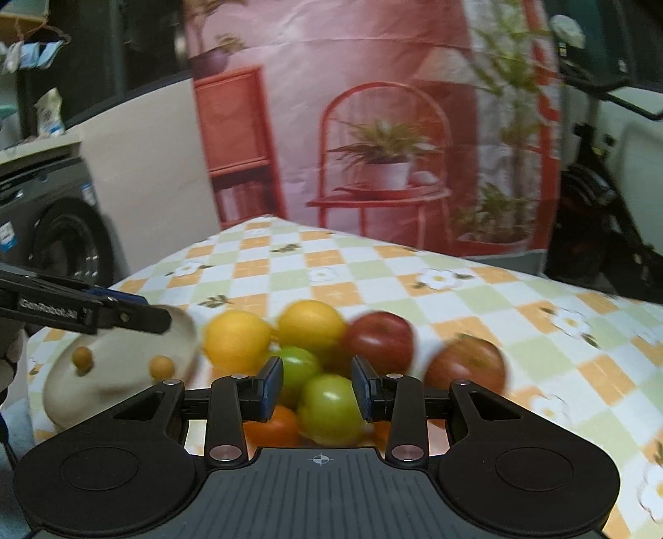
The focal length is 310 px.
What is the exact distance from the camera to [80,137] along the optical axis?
0.939 meters

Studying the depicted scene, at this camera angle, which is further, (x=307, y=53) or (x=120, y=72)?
(x=120, y=72)

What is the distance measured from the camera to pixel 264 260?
0.489 meters

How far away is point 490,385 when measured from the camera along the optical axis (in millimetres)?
162

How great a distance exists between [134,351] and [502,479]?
36.0cm

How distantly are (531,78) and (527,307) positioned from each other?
0.981 meters

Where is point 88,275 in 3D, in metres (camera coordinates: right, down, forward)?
(-0.946, -0.059, 1.017)

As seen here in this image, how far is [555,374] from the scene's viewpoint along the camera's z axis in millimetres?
208

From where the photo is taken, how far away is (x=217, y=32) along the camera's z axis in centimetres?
61.2

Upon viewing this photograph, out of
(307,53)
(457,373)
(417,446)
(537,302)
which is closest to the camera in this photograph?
(417,446)

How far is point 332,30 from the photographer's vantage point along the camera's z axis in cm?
63.8

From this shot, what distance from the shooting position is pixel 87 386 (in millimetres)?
256

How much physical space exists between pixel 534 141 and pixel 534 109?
123mm

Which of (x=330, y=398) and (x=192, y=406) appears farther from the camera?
(x=330, y=398)

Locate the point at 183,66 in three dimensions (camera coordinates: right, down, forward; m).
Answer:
(-0.580, -0.971, 0.985)

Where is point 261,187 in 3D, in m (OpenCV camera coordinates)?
(-0.165, -0.301, 0.860)

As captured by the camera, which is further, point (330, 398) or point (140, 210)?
point (140, 210)

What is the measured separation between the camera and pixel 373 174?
87.0 centimetres

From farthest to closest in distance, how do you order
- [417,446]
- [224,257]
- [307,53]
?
1. [307,53]
2. [224,257]
3. [417,446]

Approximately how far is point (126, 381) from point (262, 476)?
11.32 inches

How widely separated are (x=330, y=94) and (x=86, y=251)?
111.4 centimetres

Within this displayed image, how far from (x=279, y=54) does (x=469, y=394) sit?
914 millimetres

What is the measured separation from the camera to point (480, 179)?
88.3cm
